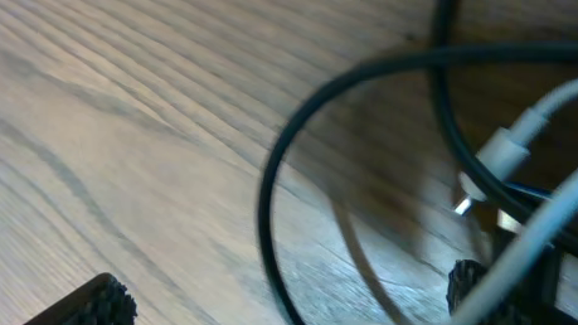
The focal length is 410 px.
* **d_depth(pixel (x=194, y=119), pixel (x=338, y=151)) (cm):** 2.8
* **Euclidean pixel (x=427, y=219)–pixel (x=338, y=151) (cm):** 3.3
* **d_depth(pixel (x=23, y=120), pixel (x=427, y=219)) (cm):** 10.3
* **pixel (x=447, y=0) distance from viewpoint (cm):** 10.5
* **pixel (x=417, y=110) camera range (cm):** 11.5
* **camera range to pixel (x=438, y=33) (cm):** 10.7
